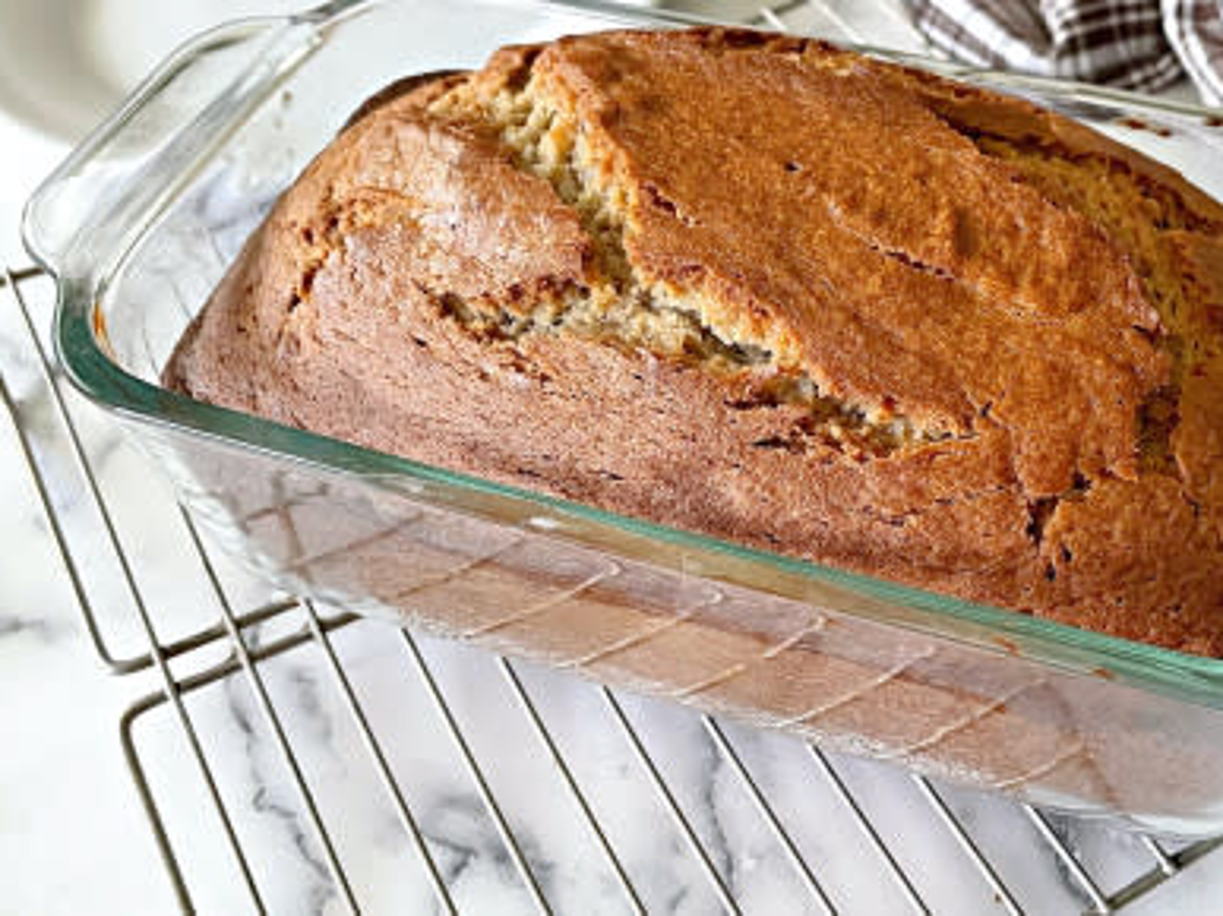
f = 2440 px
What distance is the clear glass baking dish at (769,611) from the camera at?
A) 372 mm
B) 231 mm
A)
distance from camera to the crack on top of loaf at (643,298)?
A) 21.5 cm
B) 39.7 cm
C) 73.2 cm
B)
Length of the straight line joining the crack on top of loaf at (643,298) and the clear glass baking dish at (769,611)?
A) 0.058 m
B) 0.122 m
A)
